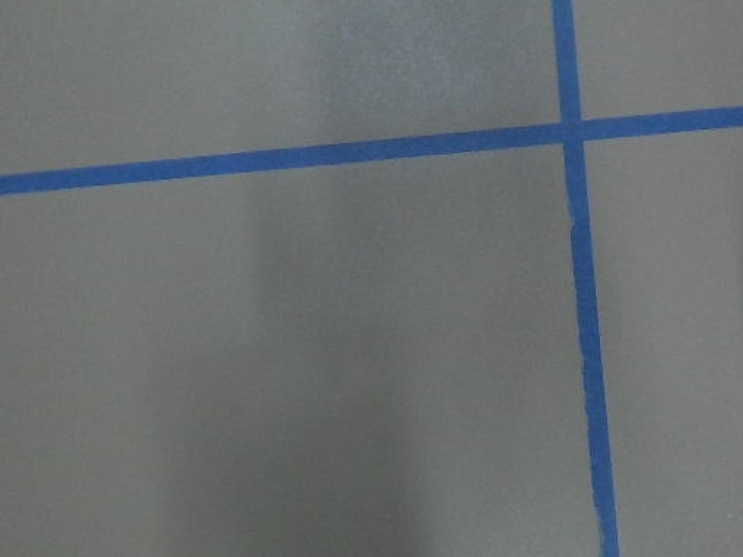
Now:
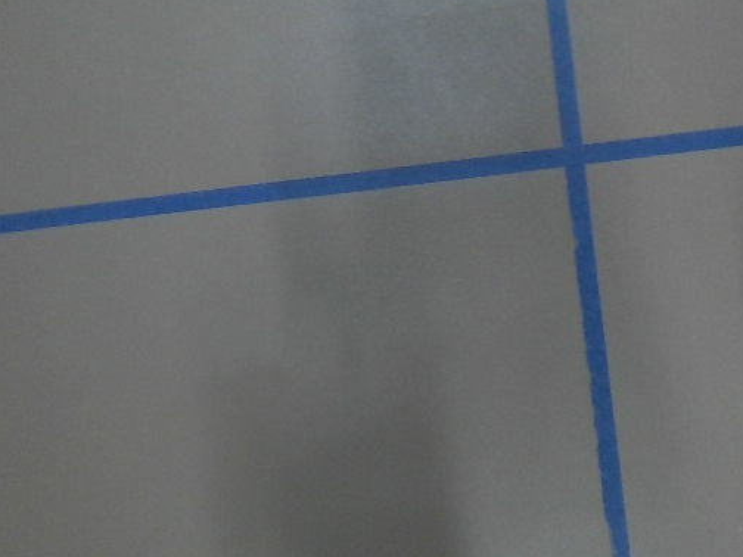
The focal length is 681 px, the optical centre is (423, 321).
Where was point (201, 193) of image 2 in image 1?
[182, 160]
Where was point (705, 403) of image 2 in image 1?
[698, 388]
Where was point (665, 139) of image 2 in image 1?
[666, 117]
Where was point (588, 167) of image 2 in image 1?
[587, 144]
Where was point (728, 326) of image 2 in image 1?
[724, 311]
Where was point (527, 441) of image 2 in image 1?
[516, 424]
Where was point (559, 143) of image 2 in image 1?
[557, 118]
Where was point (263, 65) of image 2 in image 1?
[249, 26]
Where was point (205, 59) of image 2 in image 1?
[188, 18]
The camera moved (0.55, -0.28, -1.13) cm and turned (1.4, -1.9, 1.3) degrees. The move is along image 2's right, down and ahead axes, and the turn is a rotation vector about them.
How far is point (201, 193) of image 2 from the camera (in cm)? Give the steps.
Match in image 1: (182, 160)
Lens distortion: small
Without the rotation = (182, 160) rotated by (-1.4, 1.9, -1.3) degrees = (205, 184)
Parallax in y = 184 - 193 = -9 px, too small to triangulate
Depth ~ 35.7 cm
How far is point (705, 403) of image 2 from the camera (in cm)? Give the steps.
Match in image 1: (698, 388)
Lens distortion: small
Without the rotation = (698, 388) rotated by (-1.4, 1.9, -1.3) degrees = (727, 399)
Parallax in x = 727 - 705 = 22 px
Pixels from centre = 727 - 423 = 304 px
Depth = (focal length * move right - pixels from centre * move ahead) / parallax = (681 * 0.55 - 304 * (-1.13)) / 22 = (374.55 - (-343.52)) / 22 = 718.07 / 22 = 32.6 cm
